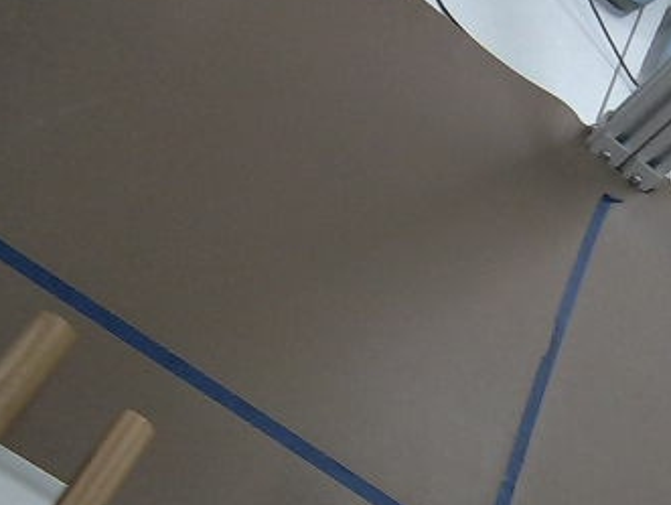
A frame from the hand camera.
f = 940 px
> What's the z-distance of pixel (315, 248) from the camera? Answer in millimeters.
582
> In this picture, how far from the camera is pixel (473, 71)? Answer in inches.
29.2
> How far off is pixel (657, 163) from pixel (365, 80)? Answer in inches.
9.7
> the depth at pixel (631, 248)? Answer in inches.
28.2
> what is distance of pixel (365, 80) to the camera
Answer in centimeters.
68.2
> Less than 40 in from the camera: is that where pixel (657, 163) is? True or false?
true
